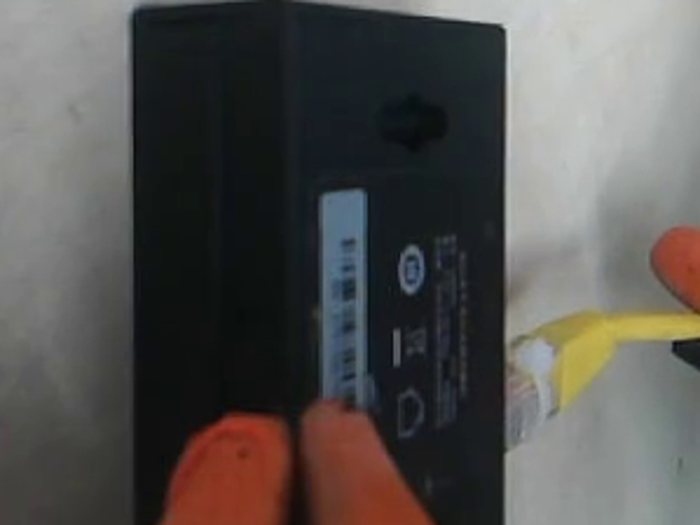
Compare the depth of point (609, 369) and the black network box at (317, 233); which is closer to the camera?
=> the black network box at (317, 233)
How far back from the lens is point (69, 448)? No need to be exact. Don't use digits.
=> thirteen centimetres
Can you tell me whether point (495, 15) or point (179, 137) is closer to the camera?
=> point (179, 137)
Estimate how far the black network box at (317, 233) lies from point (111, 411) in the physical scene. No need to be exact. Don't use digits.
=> four centimetres
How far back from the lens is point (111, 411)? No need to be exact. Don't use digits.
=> fourteen centimetres
